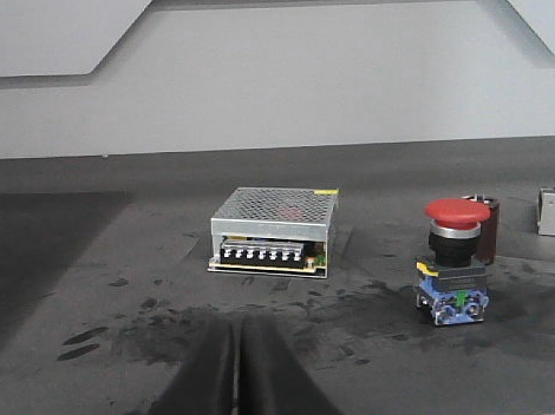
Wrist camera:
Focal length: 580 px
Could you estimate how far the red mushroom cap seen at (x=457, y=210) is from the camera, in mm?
377 mm
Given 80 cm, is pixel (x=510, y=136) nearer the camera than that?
no
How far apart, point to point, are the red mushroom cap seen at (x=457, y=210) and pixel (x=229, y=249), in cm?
18.2 cm
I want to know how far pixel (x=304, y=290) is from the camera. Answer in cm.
43.9 cm
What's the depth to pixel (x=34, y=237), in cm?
56.3 cm
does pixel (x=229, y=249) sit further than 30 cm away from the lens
yes
